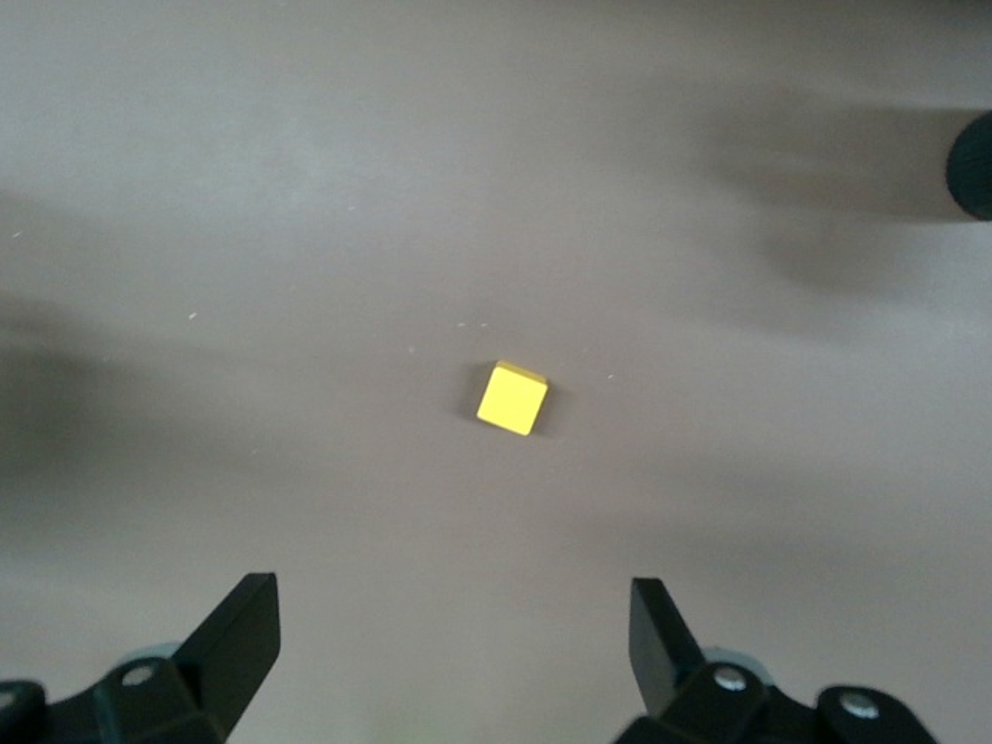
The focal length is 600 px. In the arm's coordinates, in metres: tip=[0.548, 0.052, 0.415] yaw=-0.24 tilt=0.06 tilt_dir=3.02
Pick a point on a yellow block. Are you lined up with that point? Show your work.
Yellow block: pixel (515, 391)
Going straight down, the gripper lands at: (510, 387)
Error right in the image: about 0.004 m
Error up in the image: about -0.003 m
Image right, in the arm's axes = (cos(yaw), sin(yaw)) = (cos(-0.24), sin(-0.24)) = (0.971, -0.238)
Image up, in the arm's axes = (-sin(yaw), cos(yaw)) = (0.238, 0.971)
Move = error right * image right + error up * image up = 0.004 * (0.971, -0.238) + (-0.003) * (0.238, 0.971) = (0.003, -0.004) m
New position = tip + move = (0.548, 0.052) + (0.003, -0.004) = (0.551, 0.048) m
Distance to move = sqrt(0.003^2 + (-0.004)^2) = 0.005 m
Lined up (within 0.02 m)? 0.005 < 0.02, so yes
